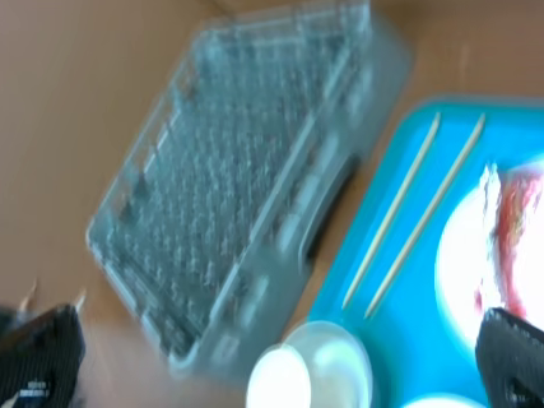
Question: Does the wooden chopstick located at <480, 123> lie left or right of the jaws?
Options: left | right
Answer: right

Question: i need the depth for the wooden chopstick located at <480, 123>
Options: 139.2cm | 43.5cm | 77.8cm | 248.9cm
Answer: 43.5cm

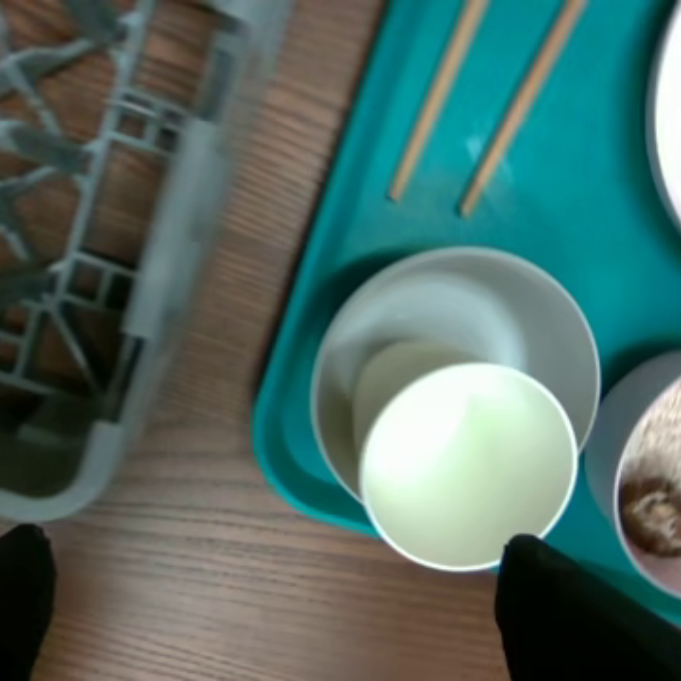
Question: Does the wooden chopstick located at <496, 144> lie left or right of the jaws?
Options: right | left
Answer: right

Question: i need the depth for the wooden chopstick located at <496, 144>
Options: 18.3cm | 27.4cm
Answer: 27.4cm

